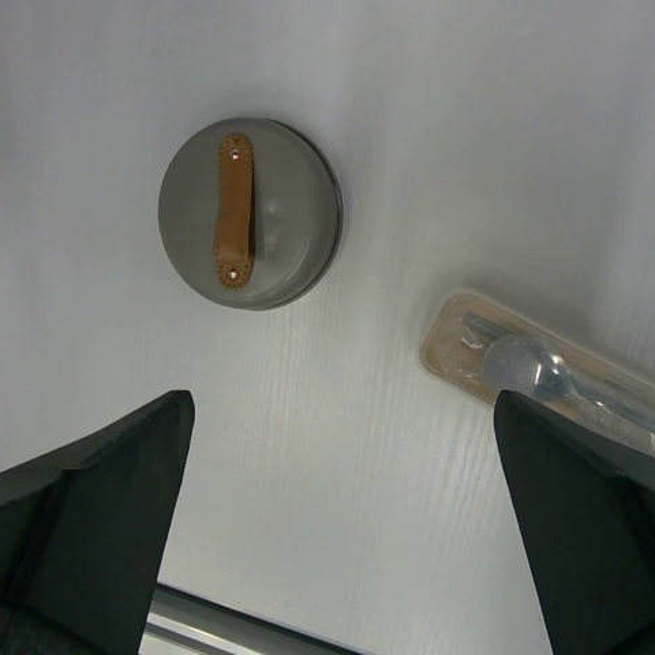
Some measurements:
[request] How wide is the lid, so I know how far to open the claw (m)?
[reply] About 0.11 m.
[request] The packet at pixel x=588, y=386 is how far from the lid at pixel x=250, y=210 (m)?
[reply] About 0.20 m.
[request] Compute the depth of the packet in camera coordinates. [m]
[reply] About 0.27 m.
